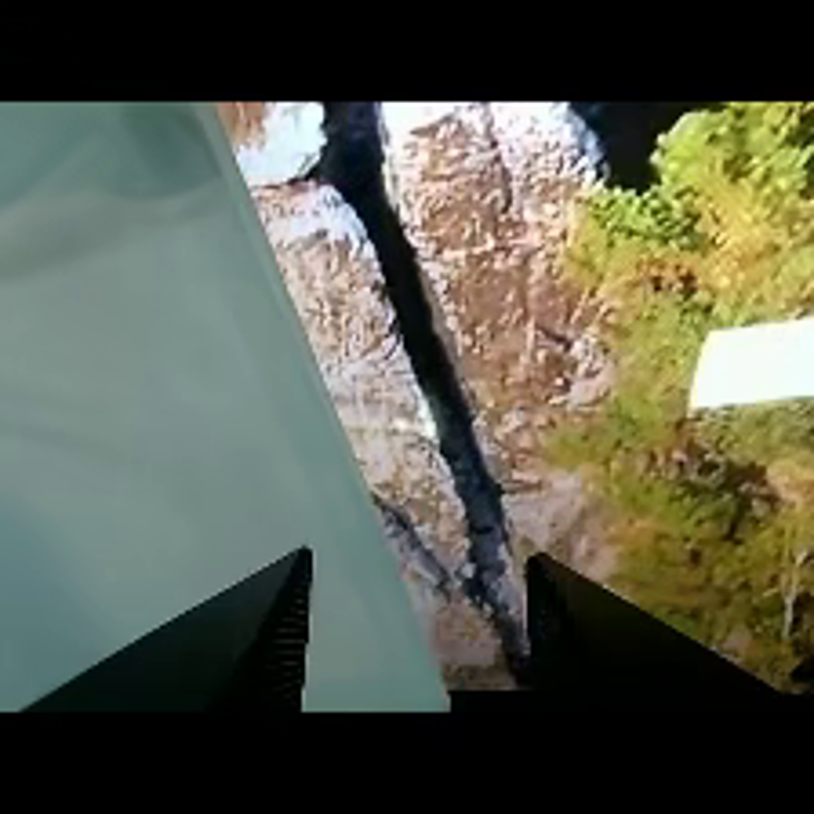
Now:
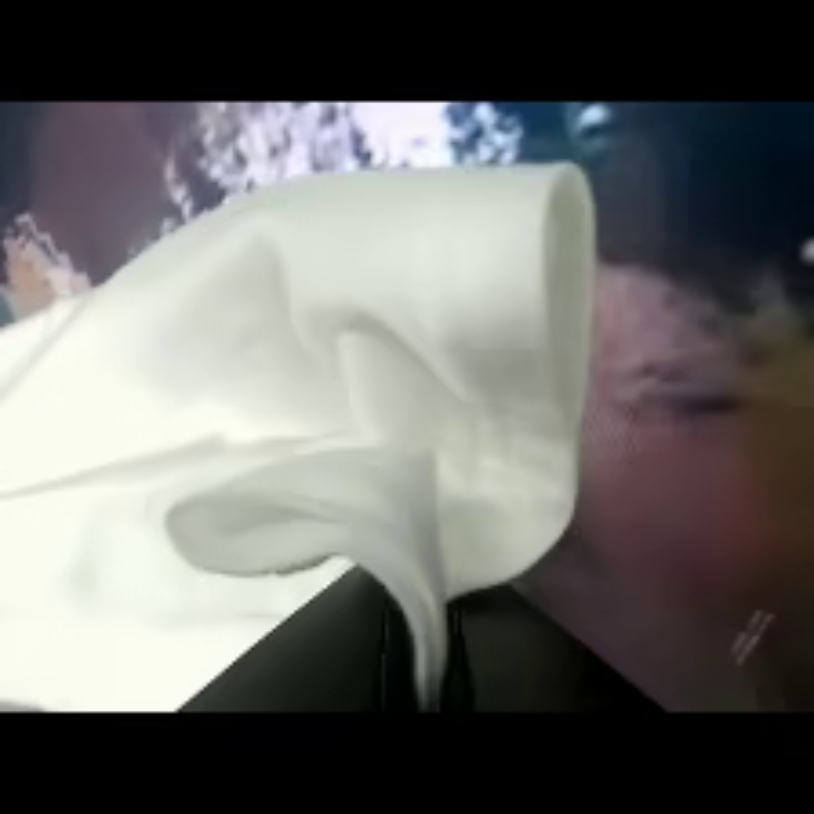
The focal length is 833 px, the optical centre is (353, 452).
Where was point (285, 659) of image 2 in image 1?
on the gripper
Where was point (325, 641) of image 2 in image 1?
on the gripper
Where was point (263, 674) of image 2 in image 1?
on the gripper
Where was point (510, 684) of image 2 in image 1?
on the gripper
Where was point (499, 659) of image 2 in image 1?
on the gripper
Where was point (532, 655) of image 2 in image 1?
on the gripper
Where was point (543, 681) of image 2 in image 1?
on the gripper
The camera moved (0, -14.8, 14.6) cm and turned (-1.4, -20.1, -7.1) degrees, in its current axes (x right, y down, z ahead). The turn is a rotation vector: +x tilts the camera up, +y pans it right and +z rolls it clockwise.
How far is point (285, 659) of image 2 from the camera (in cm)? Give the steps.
Same point in image 1: it moves with the camera, so can't triangulate
Depth by eye ≈ 11.2 cm
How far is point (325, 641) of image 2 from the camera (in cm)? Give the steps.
Same point in image 1: it moves with the camera, so can't triangulate
Depth by eye ≈ 11.9 cm
